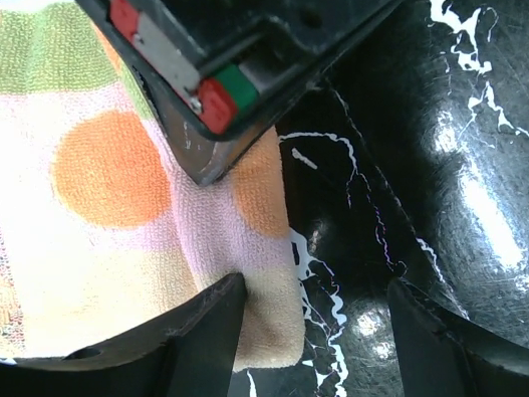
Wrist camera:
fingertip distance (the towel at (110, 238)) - 3 in
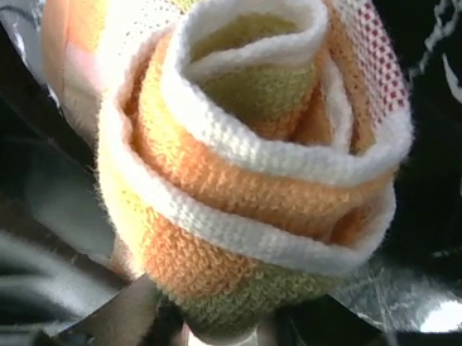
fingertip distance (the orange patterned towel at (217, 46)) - 3 in
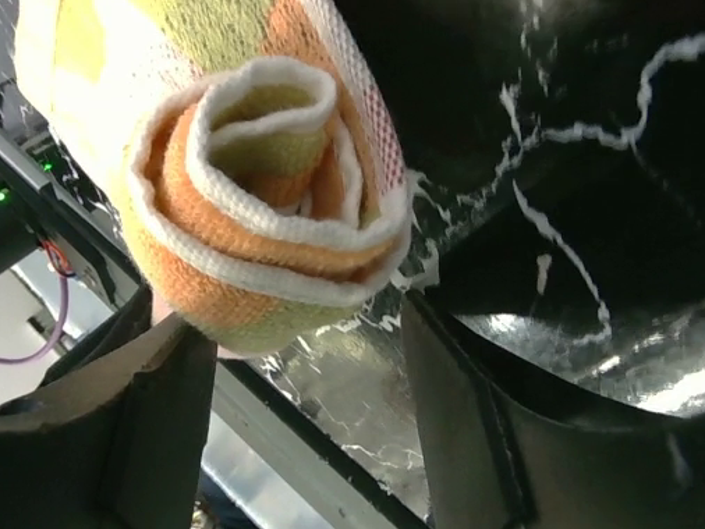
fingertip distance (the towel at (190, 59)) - 3 in
